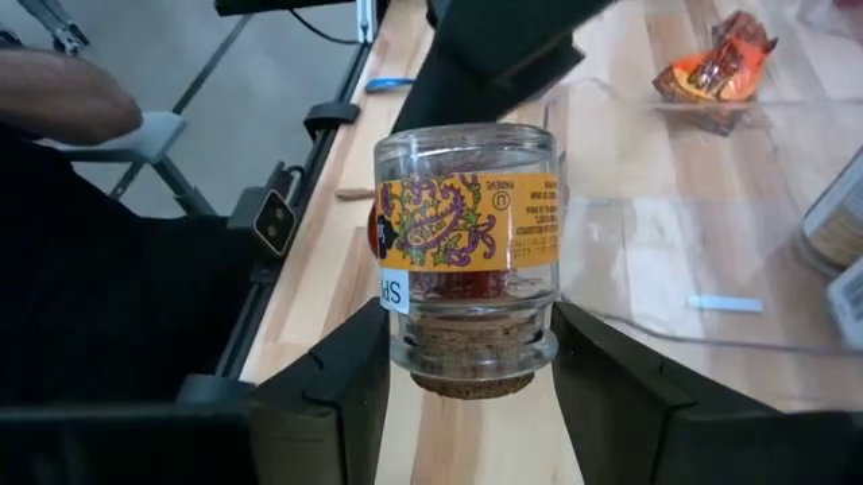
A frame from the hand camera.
The physical width of the spice jar at (465, 175) comes out to 1.4 inches.
In this image, the depth of the spice jar at (465, 175) is roughly 3.2 inches.
Judging from the image, the spice jar at (465, 175) is about 2.1 inches long.
